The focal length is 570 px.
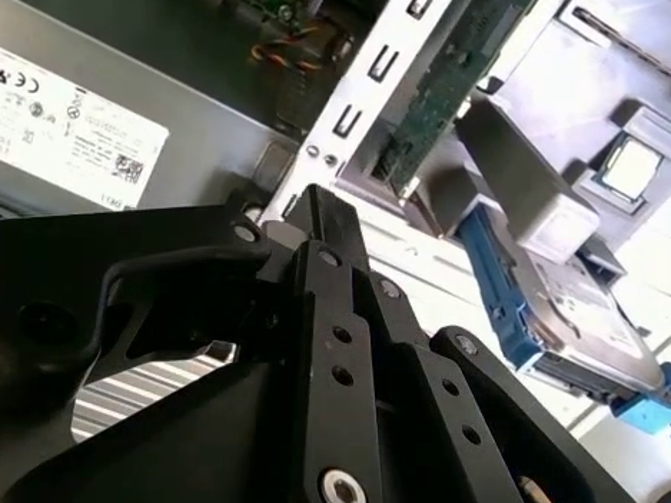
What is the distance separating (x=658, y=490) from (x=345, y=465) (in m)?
2.291

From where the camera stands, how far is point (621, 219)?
40.4 cm

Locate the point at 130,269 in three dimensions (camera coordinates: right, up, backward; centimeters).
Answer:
(-3.2, -0.3, -8.7)

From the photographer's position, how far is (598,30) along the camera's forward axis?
31.8 centimetres

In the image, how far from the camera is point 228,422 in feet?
0.242

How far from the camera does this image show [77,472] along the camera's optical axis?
0.188 ft

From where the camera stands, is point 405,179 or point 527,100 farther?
point 527,100

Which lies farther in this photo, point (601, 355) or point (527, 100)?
point (527, 100)

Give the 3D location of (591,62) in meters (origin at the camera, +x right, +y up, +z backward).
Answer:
(0.154, 0.114, -0.345)

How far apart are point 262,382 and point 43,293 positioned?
3.3cm

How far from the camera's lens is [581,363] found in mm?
278

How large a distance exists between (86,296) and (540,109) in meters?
0.340

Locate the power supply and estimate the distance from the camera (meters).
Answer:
(59,95), 0.194 meters

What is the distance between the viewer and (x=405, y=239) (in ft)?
1.365

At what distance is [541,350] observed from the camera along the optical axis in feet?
0.853

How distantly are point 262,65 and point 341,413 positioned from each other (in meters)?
0.219

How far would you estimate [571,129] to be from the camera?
1.204 feet
